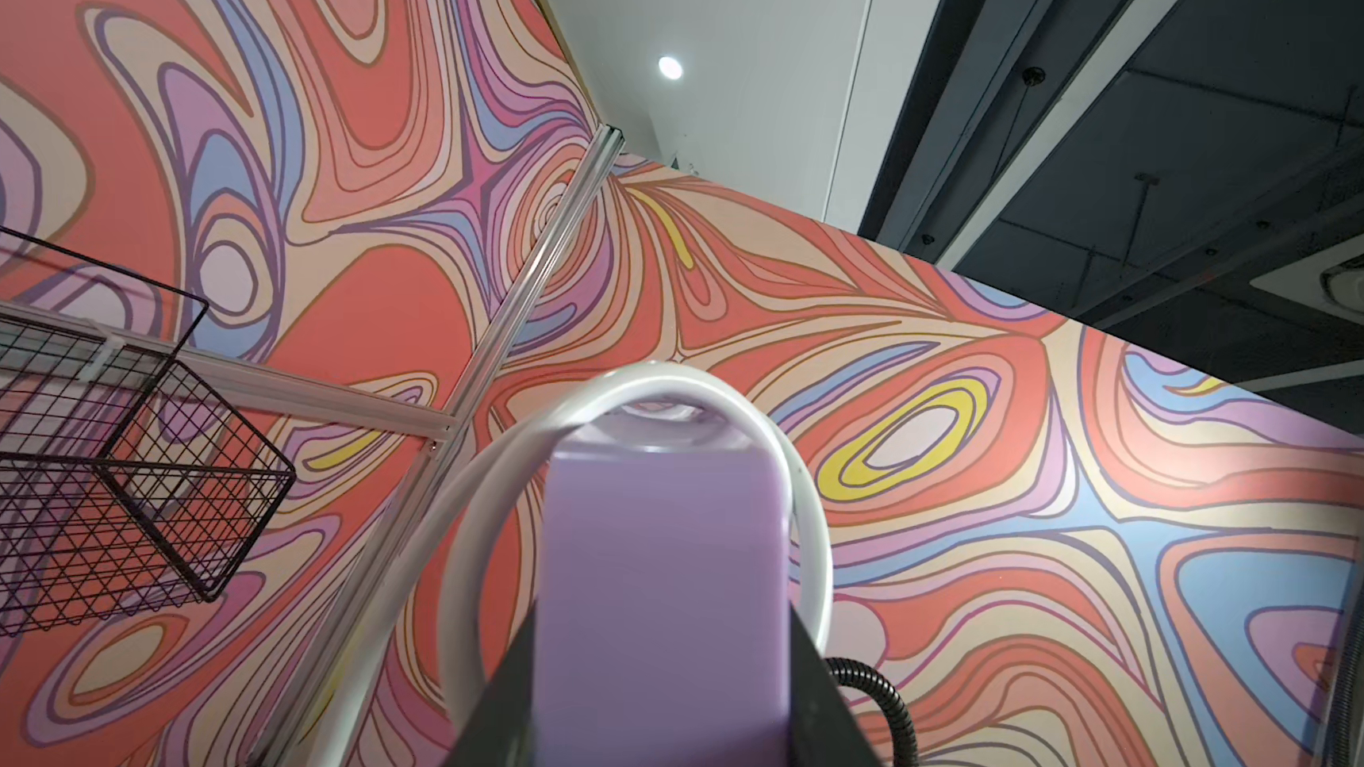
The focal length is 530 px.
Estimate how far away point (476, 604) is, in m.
0.09
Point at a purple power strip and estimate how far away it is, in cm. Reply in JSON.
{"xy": [661, 659], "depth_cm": 6.8}
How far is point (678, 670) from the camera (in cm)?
6.8
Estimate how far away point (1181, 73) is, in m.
2.36
